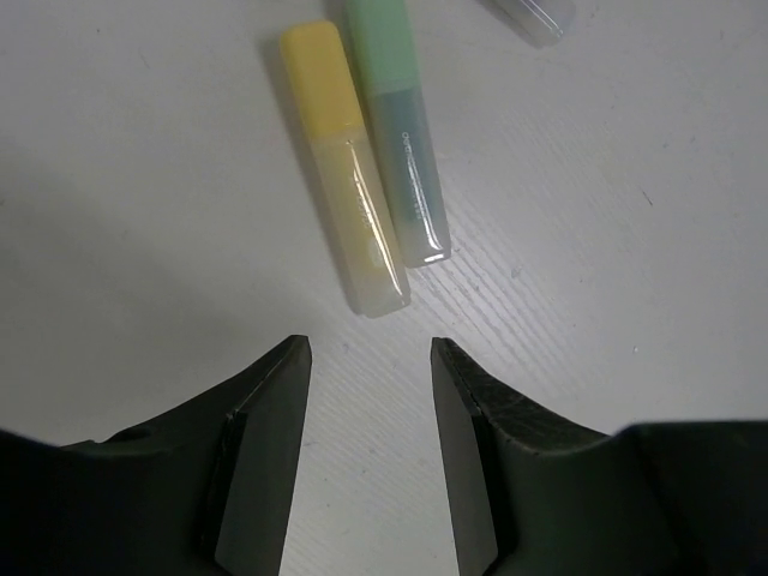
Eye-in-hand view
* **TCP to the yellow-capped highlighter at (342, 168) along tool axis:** 72 mm
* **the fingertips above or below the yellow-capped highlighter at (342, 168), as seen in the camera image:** below
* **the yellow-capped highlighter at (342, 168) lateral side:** left
